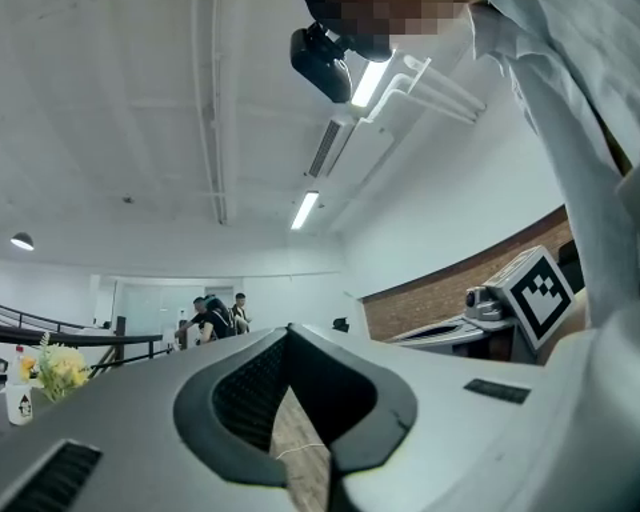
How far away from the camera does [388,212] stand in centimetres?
372.4

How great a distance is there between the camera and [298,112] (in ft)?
6.936

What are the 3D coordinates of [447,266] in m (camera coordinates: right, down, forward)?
(1.894, 0.191, 2.822)

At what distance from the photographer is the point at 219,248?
3.945 metres

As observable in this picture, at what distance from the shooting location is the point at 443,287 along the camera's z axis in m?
2.934

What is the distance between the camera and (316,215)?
167.17 inches

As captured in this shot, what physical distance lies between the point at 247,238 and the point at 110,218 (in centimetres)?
323.0

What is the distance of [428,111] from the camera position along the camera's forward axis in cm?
228.9

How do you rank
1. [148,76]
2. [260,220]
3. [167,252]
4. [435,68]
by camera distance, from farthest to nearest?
[260,220] → [167,252] → [435,68] → [148,76]

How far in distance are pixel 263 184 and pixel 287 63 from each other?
204.7 cm

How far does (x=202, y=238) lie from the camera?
3.837 meters

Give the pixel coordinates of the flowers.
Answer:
(60, 370)

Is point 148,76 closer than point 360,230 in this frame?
Yes

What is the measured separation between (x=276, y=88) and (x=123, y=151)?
2.524m

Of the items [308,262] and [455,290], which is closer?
[455,290]

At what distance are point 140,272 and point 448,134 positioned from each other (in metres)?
6.012

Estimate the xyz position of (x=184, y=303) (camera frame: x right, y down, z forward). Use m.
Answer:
(-3.649, 1.422, 4.794)

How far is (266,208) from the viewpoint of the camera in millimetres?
4001
